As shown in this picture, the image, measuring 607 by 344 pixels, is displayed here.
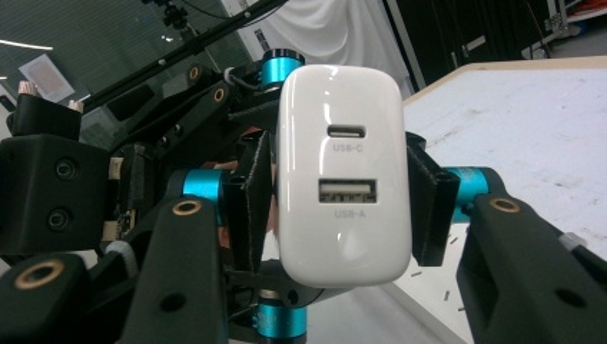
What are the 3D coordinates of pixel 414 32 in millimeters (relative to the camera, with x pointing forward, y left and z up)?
(1770, -635, 794)

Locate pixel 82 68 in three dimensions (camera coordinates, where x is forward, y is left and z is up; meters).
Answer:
(1.921, 1.375, 0.642)

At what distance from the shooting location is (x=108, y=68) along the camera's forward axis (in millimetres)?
1966

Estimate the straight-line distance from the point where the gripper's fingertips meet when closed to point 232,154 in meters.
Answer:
0.054

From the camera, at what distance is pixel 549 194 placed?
0.263m

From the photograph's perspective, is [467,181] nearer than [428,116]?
Yes

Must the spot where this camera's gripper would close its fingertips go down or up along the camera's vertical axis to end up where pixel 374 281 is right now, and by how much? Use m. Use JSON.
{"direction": "down", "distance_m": 0.017}

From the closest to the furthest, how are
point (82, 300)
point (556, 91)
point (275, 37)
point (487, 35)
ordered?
point (82, 300)
point (556, 91)
point (487, 35)
point (275, 37)

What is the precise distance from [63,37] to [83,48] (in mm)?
107

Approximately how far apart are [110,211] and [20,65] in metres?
2.389

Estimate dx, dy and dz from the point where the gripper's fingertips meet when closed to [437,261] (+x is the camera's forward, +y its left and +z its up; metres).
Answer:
(-0.032, -0.026, -0.017)

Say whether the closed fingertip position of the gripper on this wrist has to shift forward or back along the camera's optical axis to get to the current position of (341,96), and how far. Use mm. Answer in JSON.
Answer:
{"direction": "back", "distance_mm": 36}

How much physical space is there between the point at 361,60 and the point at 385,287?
1624mm

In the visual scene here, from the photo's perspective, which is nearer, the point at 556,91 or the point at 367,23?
the point at 556,91

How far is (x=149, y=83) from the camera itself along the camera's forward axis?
4.218 feet

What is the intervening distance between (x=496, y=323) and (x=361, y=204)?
0.105 ft

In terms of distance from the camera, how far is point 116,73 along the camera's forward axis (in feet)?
6.525

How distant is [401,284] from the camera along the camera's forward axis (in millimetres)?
221

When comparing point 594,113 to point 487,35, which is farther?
point 487,35

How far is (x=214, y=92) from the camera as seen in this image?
0.114 meters

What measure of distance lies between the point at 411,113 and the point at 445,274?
40.5 centimetres

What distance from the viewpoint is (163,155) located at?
0.130m

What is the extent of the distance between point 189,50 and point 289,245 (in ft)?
4.199

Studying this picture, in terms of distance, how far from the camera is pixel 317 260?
0.066 m

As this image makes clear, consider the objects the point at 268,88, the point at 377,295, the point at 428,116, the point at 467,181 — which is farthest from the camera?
the point at 428,116

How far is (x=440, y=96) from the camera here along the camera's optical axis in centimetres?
56.7

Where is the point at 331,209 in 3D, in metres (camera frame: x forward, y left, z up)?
(0.067, -0.006, -0.008)
